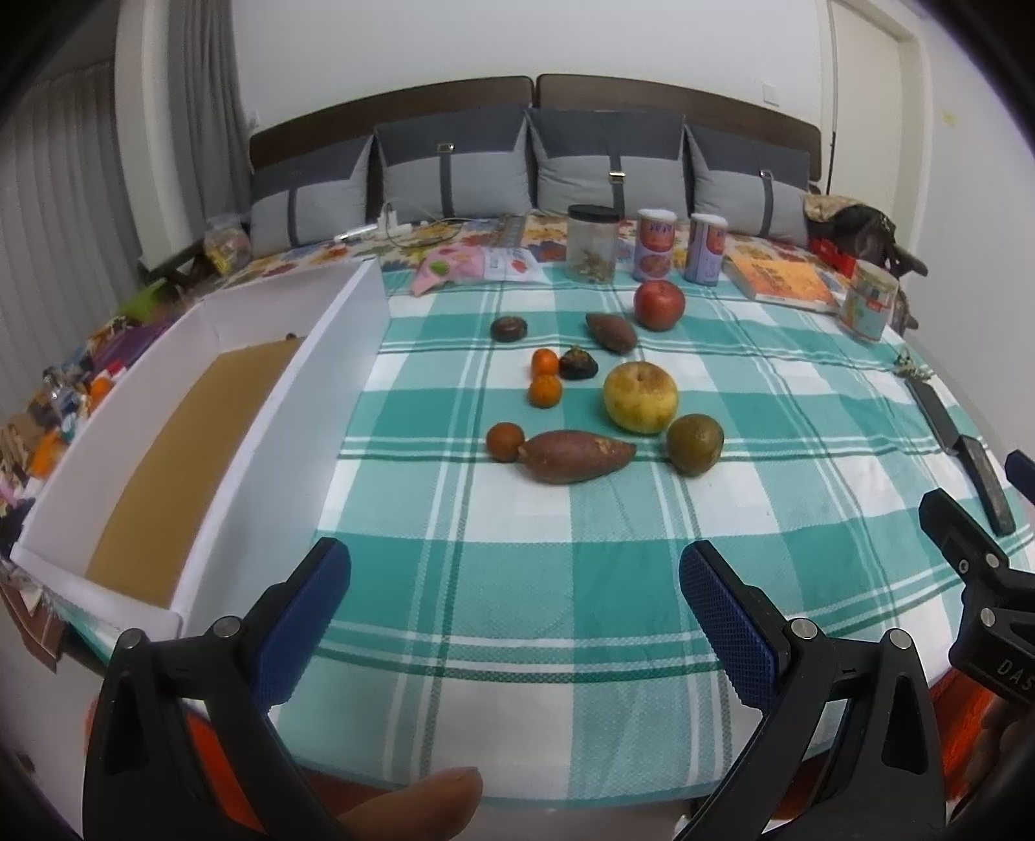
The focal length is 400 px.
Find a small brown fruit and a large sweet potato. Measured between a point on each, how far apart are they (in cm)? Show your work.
Small brown fruit: pixel (504, 442), depth ≈ 31.8 cm
Large sweet potato: pixel (576, 457), depth ≈ 28.9 cm
Offset in the image plane ≈ 5.4 cm
Depth offset = 31.8 − 28.9 = 2.9 cm
Total distance = √(offset in the image plane² + depth offset²) = √(5.4² + 2.9²) = 6.1 cm
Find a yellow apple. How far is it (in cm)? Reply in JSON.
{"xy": [640, 397], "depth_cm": 31.5}
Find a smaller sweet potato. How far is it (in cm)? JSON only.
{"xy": [611, 332], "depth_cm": 42.7}
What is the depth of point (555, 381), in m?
0.372
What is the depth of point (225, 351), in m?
0.515
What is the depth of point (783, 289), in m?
0.553
